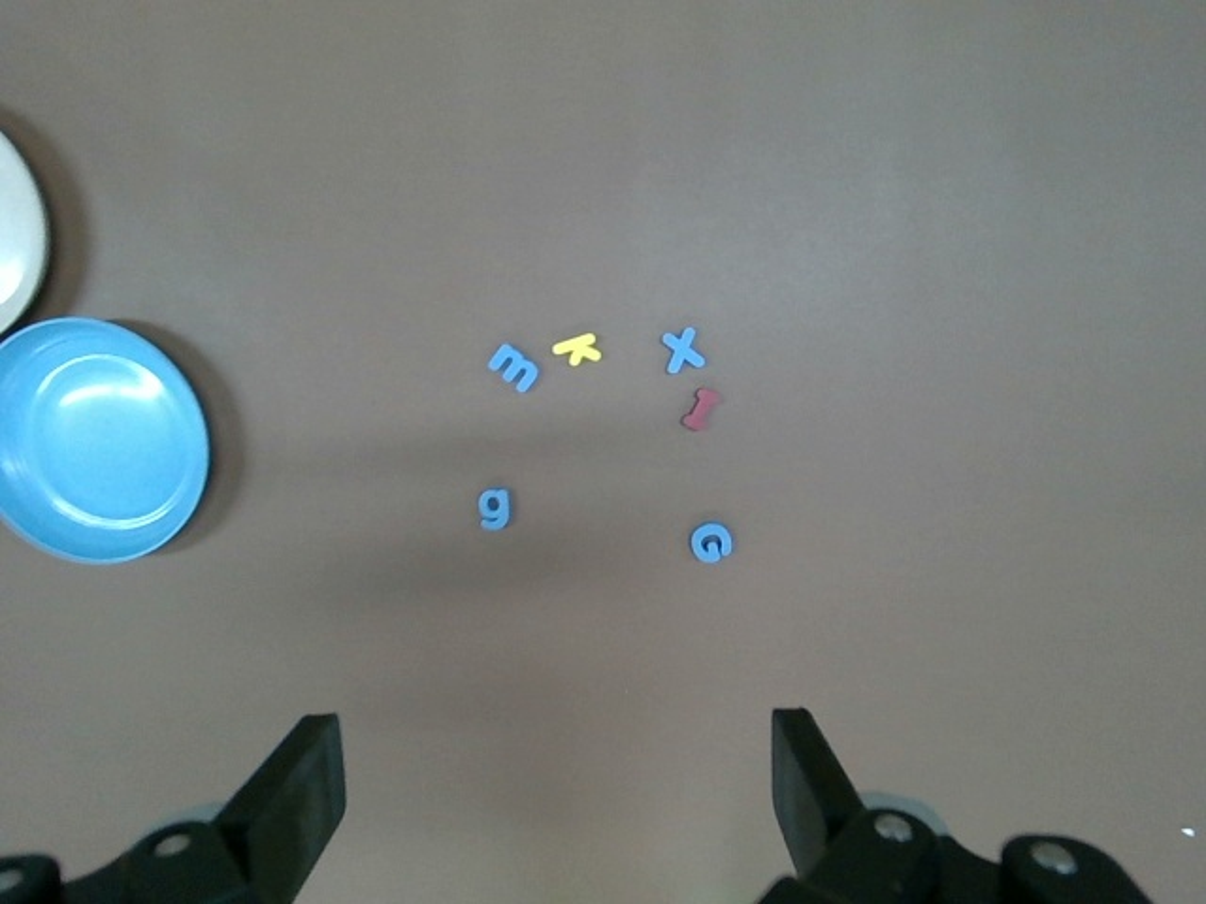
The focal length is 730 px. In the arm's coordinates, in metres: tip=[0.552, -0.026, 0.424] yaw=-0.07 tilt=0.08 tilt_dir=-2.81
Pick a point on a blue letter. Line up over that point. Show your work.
Blue letter: at (509, 358)
Where the gripper would land: (628, 450)
Error right in the picture ≈ -0.092 m
Error up in the picture ≈ 0.074 m
Picture right, in the arm's axes = (cos(yaw), sin(yaw)) = (cos(-0.07), sin(-0.07)) = (0.998, -0.070)
Picture up, in the arm's axes = (-sin(yaw), cos(yaw)) = (0.070, 0.998)
Move = error right × picture right + error up × picture up = -0.092 × (0.998, -0.070) + 0.074 × (0.070, 0.998) = (-0.087, 0.080) m
Goal = tip + move = (0.552, -0.026) + (-0.087, 0.080) = (0.465, 0.054) m
Length of the move = √((-0.087)² + 0.080²) = 0.118 m
Lined up to begin with (within 0.02 m)? 0.118 ≥ 0.02, so no
